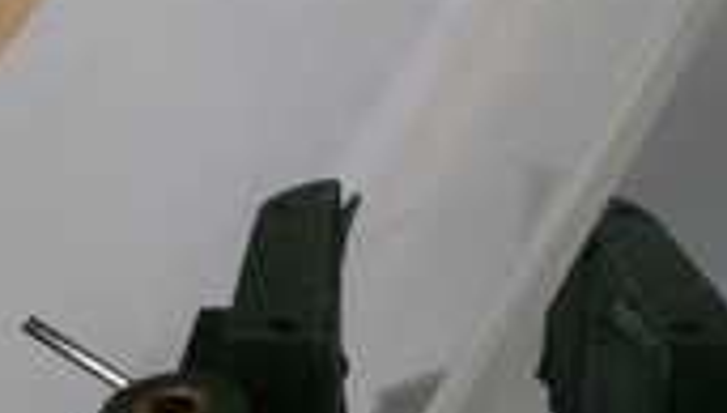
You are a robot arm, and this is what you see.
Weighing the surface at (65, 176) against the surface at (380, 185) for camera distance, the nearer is the surface at (380, 185).
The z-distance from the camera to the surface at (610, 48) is 31.7 cm.
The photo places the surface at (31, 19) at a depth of 43.7 cm.
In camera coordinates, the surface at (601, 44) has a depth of 31.9 cm.
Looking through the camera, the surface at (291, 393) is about 7.7 cm away.
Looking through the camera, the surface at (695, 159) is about 28.8 cm away.
